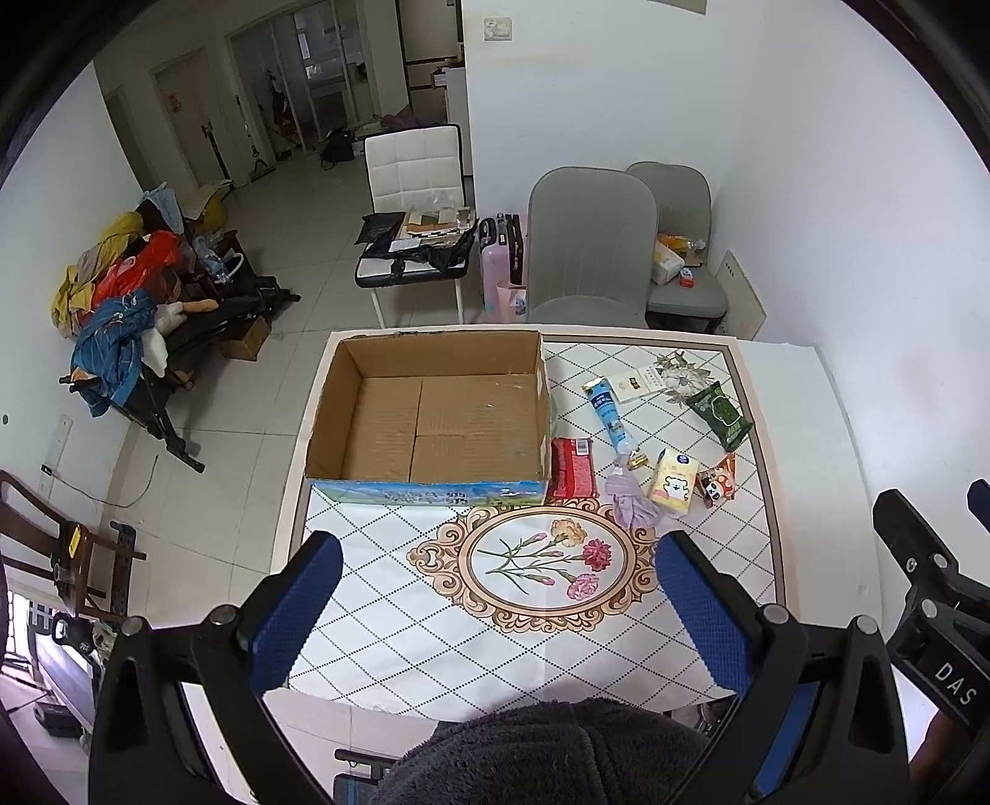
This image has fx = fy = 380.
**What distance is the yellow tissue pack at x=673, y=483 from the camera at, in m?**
Approximately 0.533m.

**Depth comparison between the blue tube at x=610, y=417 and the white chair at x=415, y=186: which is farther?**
the white chair

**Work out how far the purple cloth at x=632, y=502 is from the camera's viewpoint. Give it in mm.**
That's 528mm.

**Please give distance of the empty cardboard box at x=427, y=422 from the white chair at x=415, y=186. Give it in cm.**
Roughly 125.2cm.

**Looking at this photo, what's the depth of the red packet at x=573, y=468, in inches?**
I'd say 22.8in.

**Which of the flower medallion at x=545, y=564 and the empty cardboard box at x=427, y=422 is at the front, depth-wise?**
Looks like the flower medallion.

